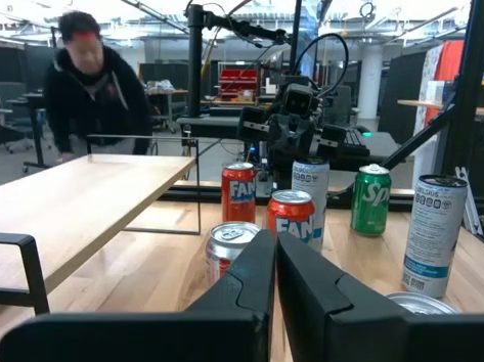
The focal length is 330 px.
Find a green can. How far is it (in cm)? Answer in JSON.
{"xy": [372, 178], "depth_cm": 57.9}
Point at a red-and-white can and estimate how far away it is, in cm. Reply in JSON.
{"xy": [238, 174], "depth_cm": 59.7}
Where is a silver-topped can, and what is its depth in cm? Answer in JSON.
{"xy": [234, 233], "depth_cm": 33.7}
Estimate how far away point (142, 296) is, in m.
0.433
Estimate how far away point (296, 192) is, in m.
0.463
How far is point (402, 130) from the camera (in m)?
4.736
